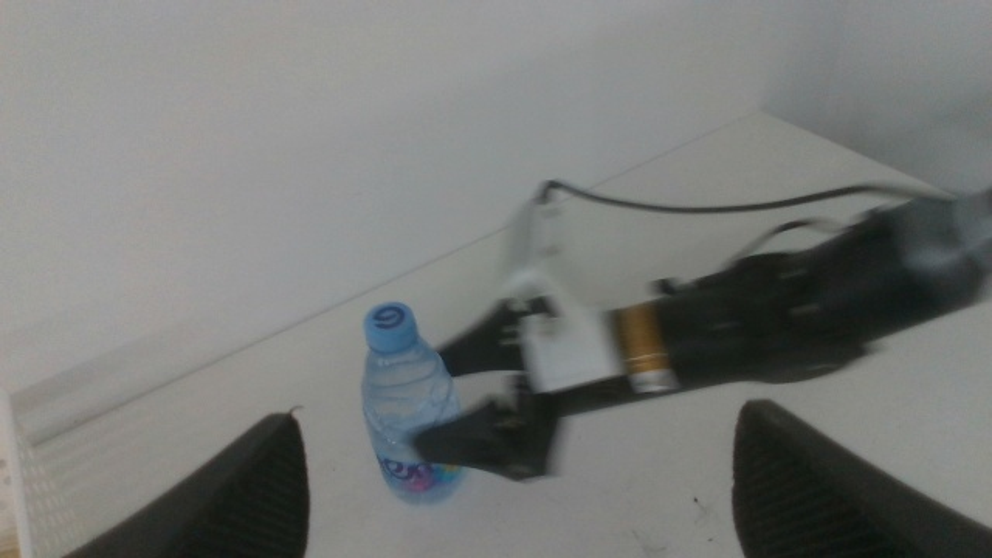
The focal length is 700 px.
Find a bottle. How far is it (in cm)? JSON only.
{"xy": [406, 406], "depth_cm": 43.4}
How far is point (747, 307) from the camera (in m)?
0.36
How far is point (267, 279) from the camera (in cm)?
64.1
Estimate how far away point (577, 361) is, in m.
0.38
